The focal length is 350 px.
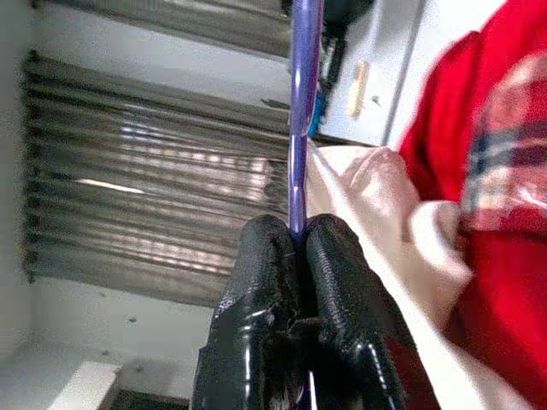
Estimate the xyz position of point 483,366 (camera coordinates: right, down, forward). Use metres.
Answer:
(0.106, 0.082, 0.174)

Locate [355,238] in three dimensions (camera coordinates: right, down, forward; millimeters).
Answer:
(20, 9, 84)

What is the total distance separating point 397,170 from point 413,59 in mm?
389

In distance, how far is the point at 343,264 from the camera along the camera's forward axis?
71 mm

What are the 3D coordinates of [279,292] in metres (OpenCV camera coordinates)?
(0.001, 0.016, 0.063)

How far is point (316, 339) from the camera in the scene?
6.2cm

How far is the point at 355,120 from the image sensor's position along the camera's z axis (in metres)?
0.858

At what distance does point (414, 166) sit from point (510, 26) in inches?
4.49

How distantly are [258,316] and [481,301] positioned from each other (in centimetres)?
18.3

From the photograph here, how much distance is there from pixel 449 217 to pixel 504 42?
114mm

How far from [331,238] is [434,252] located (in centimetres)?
15.5

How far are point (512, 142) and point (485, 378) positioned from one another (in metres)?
0.119

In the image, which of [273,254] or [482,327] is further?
[482,327]

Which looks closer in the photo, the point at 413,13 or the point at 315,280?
the point at 315,280

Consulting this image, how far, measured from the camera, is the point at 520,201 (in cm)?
16.6

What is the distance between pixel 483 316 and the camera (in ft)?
0.622

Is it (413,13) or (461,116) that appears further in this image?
(413,13)

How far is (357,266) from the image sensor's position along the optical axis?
71 mm

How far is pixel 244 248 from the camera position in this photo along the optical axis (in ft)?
0.255

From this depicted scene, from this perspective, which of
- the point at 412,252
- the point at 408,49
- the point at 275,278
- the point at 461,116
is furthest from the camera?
the point at 408,49

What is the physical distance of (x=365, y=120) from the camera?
2.488 ft

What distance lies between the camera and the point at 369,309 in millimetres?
61

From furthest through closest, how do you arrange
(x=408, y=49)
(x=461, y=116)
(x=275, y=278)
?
(x=408, y=49)
(x=461, y=116)
(x=275, y=278)
